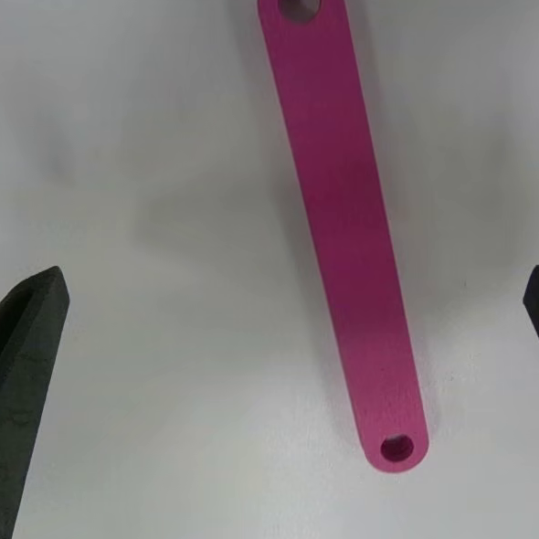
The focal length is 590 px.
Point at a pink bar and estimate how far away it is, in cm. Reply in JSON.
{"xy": [349, 233], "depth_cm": 13.8}
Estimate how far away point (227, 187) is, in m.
0.139
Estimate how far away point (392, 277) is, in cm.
14.2
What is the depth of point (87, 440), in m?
0.163
